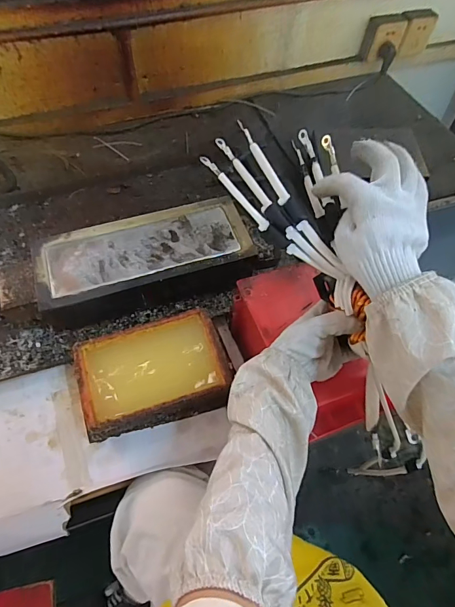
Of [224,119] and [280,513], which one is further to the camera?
[224,119]

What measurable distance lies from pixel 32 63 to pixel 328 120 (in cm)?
66.5

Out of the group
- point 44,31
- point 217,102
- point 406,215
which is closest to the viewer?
point 406,215

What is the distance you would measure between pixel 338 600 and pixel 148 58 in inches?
40.52

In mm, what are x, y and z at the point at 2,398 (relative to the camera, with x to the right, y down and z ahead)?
(-332, 141, 555)

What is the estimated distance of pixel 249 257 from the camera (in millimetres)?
616

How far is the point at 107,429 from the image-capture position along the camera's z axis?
484 millimetres

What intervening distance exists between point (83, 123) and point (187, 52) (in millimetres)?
288

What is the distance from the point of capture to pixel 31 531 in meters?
0.483

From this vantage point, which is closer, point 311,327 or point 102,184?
point 311,327

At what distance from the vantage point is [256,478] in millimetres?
335

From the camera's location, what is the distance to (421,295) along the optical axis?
337 mm

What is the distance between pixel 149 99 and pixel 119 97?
0.231 ft

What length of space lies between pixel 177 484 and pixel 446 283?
1.225 feet

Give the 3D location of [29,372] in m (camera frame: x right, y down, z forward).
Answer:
(-0.303, 0.106, 0.577)

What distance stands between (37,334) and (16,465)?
20.0 cm

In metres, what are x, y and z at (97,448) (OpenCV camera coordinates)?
(-0.182, 0.203, 0.527)

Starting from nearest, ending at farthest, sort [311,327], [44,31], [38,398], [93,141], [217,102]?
[311,327]
[38,398]
[44,31]
[93,141]
[217,102]

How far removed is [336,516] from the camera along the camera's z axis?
47.83 inches

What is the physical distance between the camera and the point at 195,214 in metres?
0.660

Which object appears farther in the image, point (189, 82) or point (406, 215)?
point (189, 82)

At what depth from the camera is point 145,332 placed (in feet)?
1.837

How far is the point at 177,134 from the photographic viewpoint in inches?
36.32
